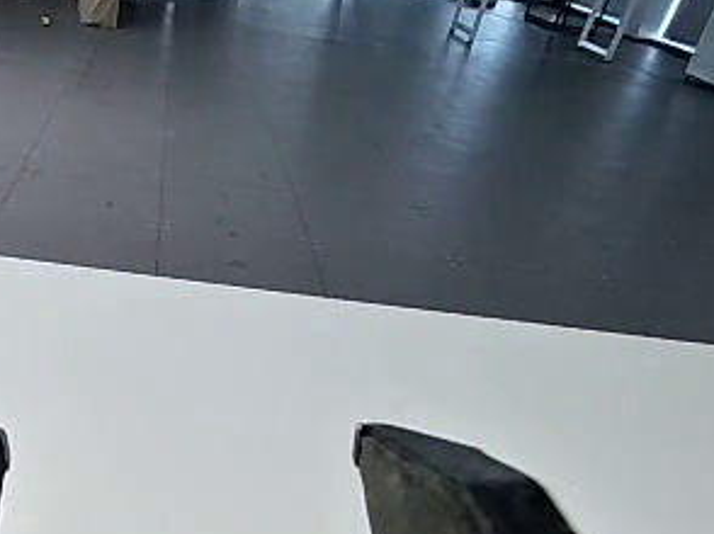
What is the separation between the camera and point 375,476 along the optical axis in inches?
3.86

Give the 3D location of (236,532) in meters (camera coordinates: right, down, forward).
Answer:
(-0.040, 0.092, 0.245)

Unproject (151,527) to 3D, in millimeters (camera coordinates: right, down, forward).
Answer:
(-68, 88, 235)

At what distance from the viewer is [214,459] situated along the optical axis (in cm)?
27.7

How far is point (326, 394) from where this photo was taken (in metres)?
0.339

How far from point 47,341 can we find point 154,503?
11.1 cm

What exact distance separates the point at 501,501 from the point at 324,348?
1.000ft

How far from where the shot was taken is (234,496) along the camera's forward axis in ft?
0.859

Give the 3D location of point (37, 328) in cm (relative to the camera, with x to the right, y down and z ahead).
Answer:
(-14.6, 2.6, 32.2)

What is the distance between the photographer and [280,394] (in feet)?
1.081

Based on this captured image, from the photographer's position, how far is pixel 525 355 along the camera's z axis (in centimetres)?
42.6

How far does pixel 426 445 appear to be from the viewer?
3.56 inches

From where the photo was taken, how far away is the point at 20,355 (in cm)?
30.2

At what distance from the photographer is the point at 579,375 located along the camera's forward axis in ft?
1.382
